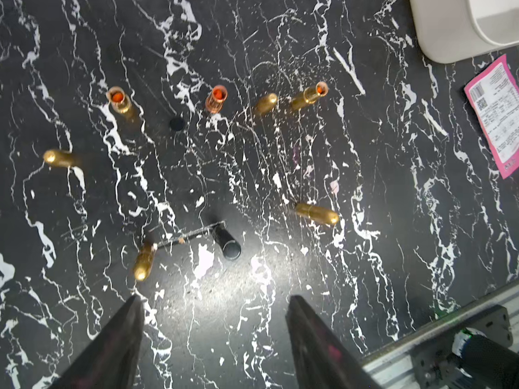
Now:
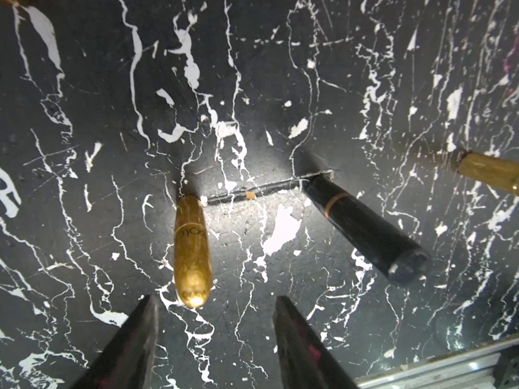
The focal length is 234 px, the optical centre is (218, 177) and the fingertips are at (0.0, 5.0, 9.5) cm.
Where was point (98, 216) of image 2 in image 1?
[96, 262]
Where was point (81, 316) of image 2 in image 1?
[81, 338]
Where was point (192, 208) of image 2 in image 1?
[146, 249]
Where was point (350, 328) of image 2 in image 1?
[273, 336]
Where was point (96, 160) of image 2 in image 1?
[97, 229]
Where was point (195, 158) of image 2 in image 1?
[148, 223]
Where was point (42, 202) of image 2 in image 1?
[67, 256]
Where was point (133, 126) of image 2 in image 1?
[116, 210]
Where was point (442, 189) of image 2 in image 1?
[293, 225]
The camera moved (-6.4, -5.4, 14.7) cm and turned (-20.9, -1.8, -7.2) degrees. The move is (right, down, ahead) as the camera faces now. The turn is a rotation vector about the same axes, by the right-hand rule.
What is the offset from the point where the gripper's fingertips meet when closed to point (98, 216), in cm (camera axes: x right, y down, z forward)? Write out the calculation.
In image 1: (96, 262)
Lens distortion: small, but non-square pixels can throw off triangulation
Depth by eye ≈ 15.6 cm
Right of the camera = (x − centre x) × depth / focal length = (98 − 218) × 15.6 / 234 = -8.0 cm
Down from the camera = (y − centre y) × depth / focal length = (216 − 177) × 15.6 / 234 = 2.6 cm
From the fingertips = (right, down, depth) − fingertips = (-8.0, 2.6, 15.6) − (0.0, 5.0, 9.5) = (-8.0, -2.4, 6.1) cm
Between the fingers? no
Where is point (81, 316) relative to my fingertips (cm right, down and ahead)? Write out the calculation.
In image 1: (81, 338)
Lens distortion: small
Corrected for the turn = (81, 338) rotated by (20.9, 1.8, 7.2) degrees = (98, 218)
Disparity in y = 218 − 316 = -98 px
Pixels from centre = 218 − 177 = 41 px
Depth = (focal length × move down − pixels from centre × move ahead) / disparity = (234 × (-5.4) − 41 × 14.7) / (-98) = (-1263.6 − 602.7) / (-98) = -1866.3 / (-98) = 19.0 cm
Right of the camera ≈ -11.1 cm
Down from the camera ≈ 10.6 cm
From the fingertips = (right, down, depth) − fingertips = (-11.1, 10.6, 19.0) − (0.0, 5.0, 9.5) = (-11.1, 5.6, 9.5) cm
Between the fingers? no
